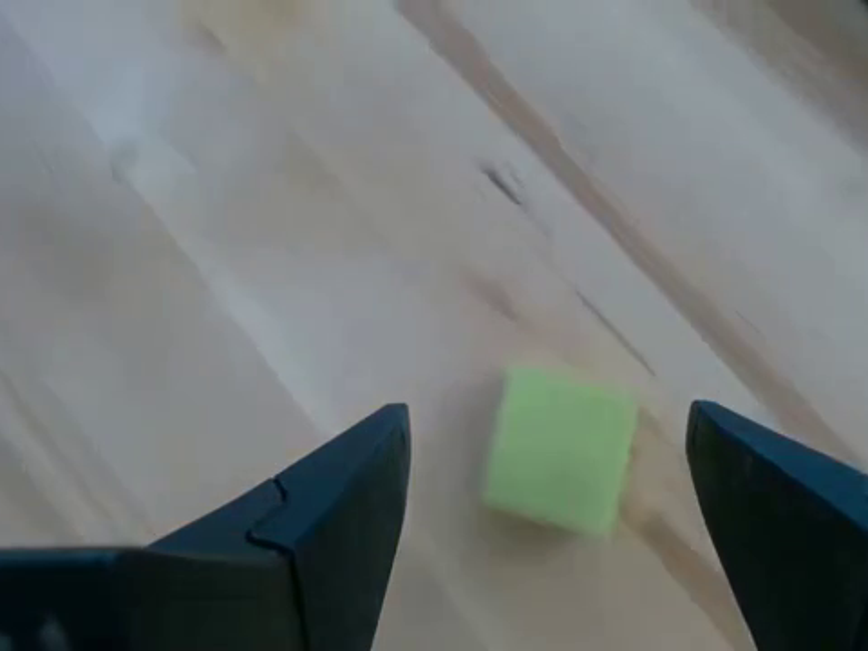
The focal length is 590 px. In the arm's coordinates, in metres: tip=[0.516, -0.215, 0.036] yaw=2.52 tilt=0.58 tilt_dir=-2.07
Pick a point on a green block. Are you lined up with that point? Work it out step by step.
Green block: pixel (566, 422)
Where the gripper would land: (555, 430)
Offset right in the picture: about 0.002 m
Offset up in the picture: about 0.002 m
Picture right, in the arm's axes = (cos(yaw), sin(yaw)) = (cos(2.52), sin(2.52)) = (-0.813, 0.582)
Picture up, in the arm's axes = (-sin(yaw), cos(yaw)) = (-0.582, -0.813)
Move = offset right * picture right + offset up * picture up = 0.002 * (-0.813, 0.582) + 0.002 * (-0.582, -0.813) = (-0.003, 0.000) m
New position = tip + move = (0.516, -0.215) + (-0.003, 0.000) = (0.513, -0.215) m
Distance to move = sqrt((-0.003)^2 + 0.000^2) = 0.003 m
Lined up (within 0.02 m)? 0.003 < 0.02, so yes
